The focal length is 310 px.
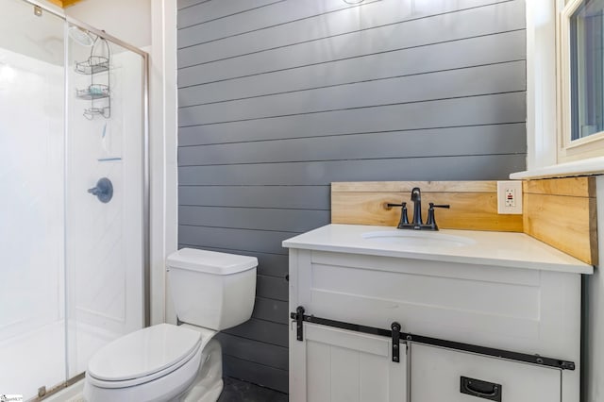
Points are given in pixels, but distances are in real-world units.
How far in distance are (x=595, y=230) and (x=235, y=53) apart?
5.81ft

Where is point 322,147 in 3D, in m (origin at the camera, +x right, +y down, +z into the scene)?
(0.10, -0.27, 1.59)

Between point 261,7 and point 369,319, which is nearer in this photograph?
point 369,319

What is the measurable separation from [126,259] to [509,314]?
2118 mm

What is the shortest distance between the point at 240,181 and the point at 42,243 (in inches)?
62.5

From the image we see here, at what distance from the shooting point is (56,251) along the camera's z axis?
7.46 feet

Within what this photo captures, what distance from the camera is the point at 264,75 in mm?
1721

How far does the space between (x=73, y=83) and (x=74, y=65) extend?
11 cm

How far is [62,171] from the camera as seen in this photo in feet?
6.75

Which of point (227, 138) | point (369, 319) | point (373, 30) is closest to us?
point (369, 319)

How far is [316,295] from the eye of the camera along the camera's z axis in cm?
107

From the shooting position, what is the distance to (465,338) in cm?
87

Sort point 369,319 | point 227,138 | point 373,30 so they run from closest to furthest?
point 369,319 → point 373,30 → point 227,138

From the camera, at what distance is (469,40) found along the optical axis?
133 centimetres

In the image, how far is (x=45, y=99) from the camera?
212cm

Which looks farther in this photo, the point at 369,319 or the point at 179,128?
the point at 179,128

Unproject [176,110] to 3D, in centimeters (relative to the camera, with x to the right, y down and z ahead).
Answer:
(-80, -57, 196)

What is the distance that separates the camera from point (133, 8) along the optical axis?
216cm

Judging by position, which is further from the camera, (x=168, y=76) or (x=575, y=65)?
(x=168, y=76)

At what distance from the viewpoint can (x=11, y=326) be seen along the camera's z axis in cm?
204

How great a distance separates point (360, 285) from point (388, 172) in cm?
66

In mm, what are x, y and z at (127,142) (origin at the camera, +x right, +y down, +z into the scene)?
(-1150, -383, 2051)

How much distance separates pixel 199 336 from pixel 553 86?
1731 millimetres
